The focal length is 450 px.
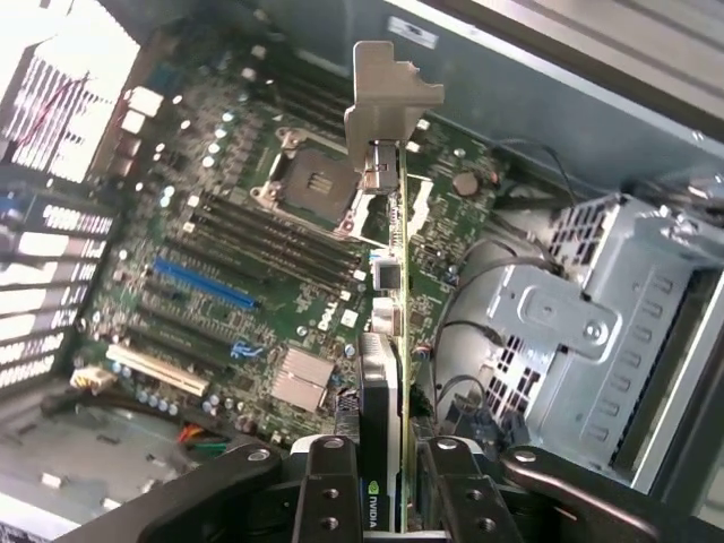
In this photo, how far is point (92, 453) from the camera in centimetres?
30.0

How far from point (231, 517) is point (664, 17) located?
0.535 m

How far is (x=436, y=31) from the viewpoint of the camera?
258 mm

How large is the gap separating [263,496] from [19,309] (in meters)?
0.299

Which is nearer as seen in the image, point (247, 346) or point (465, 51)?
point (465, 51)

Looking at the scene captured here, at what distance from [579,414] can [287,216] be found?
0.270 m

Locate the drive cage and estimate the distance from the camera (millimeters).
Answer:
(588, 328), 309 millimeters

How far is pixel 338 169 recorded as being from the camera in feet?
1.245

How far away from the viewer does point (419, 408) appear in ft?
0.460

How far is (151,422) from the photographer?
0.368 meters

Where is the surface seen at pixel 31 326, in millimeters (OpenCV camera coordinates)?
(-241, 36, 321)

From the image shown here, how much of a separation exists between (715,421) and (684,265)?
115 millimetres

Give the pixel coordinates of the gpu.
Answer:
(390, 328)

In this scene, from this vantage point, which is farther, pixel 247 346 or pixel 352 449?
pixel 247 346

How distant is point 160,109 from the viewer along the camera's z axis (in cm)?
35.4

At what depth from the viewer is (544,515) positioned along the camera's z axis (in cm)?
9.4

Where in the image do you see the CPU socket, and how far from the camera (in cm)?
[307, 187], 37.9 cm

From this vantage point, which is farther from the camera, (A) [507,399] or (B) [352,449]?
(A) [507,399]

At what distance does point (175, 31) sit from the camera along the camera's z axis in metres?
0.357

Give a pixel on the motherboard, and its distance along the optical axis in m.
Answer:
(227, 226), 0.377 m

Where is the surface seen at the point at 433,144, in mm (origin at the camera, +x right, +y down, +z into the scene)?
(63, -114, 383)
